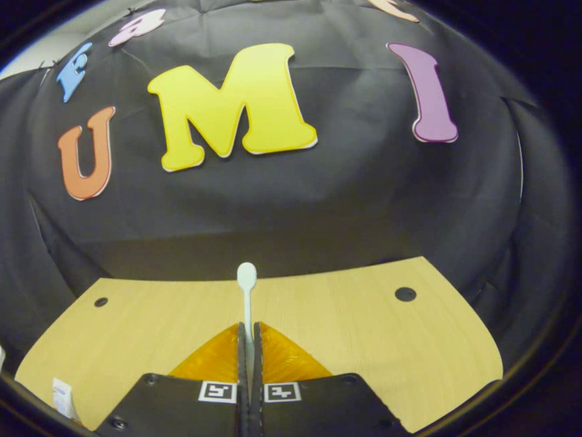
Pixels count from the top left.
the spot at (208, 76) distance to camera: 14.2 inches.
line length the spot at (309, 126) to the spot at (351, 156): 4.2 inches.
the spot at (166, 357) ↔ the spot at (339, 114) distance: 25.3 inches.
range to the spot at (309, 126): 15.8 inches.
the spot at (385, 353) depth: 11.0 inches.
